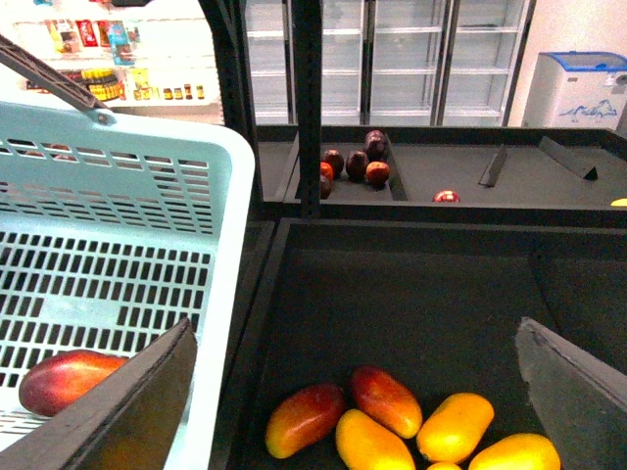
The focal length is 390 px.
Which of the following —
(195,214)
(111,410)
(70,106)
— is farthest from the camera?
(195,214)

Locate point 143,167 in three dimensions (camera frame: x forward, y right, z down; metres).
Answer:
(0.336, -0.147, -0.062)

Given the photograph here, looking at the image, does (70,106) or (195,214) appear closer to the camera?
(70,106)

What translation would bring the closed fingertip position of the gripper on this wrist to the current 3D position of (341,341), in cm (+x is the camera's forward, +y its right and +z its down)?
(56.2, 3.9, 15.0)

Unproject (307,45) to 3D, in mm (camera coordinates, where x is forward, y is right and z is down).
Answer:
(664, -11, -333)

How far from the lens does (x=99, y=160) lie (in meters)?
0.333

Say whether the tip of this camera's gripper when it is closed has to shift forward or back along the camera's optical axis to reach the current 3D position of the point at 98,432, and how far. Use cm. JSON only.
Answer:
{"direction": "back", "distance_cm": 3.6}

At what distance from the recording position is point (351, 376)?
22.08 inches

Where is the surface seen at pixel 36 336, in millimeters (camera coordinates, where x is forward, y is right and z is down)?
(419, -300, 105)

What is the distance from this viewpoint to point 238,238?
0.901 ft

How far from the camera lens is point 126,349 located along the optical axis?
0.420 metres

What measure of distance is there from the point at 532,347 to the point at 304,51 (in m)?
0.682

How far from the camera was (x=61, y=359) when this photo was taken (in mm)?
377

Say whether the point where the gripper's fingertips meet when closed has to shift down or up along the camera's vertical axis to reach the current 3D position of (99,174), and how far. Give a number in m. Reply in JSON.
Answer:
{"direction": "up", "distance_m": 0.082}

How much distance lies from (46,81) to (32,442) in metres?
0.269

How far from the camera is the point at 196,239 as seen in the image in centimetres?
46.9

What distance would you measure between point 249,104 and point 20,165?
551mm

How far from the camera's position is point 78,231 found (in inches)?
18.14

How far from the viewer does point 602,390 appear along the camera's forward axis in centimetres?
7.3

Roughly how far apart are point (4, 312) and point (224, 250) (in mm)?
321

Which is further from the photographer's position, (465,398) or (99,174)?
(465,398)

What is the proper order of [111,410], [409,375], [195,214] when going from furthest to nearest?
[409,375]
[195,214]
[111,410]

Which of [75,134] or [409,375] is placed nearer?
[75,134]

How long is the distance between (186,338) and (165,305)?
1.243ft

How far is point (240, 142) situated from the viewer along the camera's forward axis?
0.986ft

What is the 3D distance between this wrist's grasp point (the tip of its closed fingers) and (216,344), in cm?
18.4

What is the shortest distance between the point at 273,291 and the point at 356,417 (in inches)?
8.75
